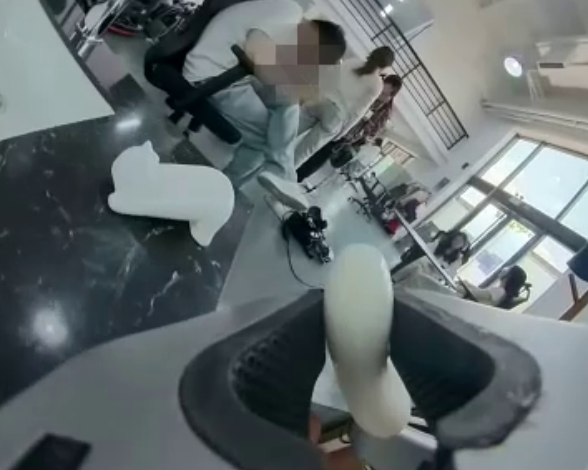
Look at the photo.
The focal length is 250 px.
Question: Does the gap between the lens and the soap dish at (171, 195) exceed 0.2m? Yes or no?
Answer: yes

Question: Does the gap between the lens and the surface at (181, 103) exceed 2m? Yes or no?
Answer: no

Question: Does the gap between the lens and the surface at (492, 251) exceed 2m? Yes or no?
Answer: yes

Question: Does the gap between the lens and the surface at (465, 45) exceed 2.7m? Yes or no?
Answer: yes

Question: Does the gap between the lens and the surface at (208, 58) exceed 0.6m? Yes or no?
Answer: yes

